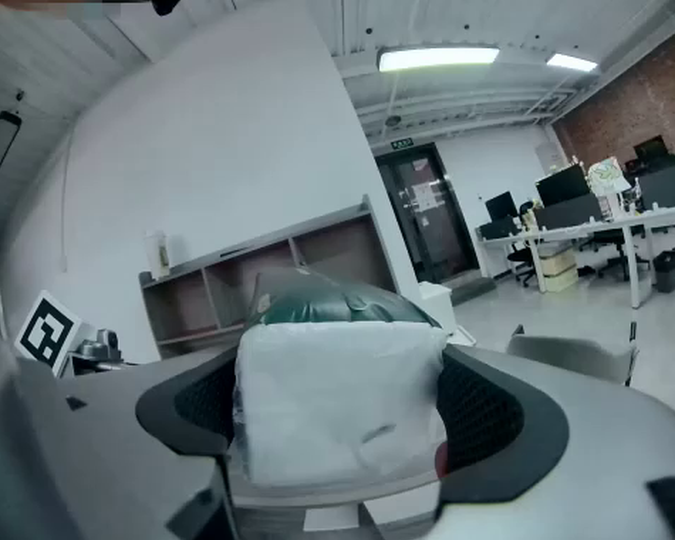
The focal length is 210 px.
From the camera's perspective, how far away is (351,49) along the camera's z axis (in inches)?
50.46

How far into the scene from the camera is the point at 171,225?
29.71 inches

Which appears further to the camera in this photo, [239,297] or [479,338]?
[479,338]

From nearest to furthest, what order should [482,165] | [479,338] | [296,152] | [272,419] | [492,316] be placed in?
1. [272,419]
2. [296,152]
3. [479,338]
4. [492,316]
5. [482,165]

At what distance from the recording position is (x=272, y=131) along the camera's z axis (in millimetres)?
717

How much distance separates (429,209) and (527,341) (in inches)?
113.04

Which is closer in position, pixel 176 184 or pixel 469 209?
pixel 176 184

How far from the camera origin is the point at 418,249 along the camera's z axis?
3.038 meters

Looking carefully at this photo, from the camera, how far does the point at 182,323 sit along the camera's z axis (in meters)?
0.749

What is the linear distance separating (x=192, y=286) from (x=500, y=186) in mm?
4182

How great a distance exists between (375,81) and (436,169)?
1.762 m

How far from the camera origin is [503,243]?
94.97 inches

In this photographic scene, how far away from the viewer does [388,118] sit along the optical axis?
212.9 centimetres

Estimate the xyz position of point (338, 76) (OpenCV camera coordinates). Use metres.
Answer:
(-0.005, -0.819, 0.694)

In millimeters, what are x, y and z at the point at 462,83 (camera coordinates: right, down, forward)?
(1591, -2338, 1851)

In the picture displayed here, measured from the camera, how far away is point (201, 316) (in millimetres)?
749

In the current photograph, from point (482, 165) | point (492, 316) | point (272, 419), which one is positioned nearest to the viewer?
point (272, 419)

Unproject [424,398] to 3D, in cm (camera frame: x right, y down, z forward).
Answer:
(3.6, 5.5, 8.2)

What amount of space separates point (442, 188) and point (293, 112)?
2.978m

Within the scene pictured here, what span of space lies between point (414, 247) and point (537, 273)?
5.477 feet

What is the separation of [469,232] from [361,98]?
247.9cm

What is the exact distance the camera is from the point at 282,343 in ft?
0.228

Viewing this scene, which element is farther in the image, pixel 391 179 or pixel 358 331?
pixel 391 179
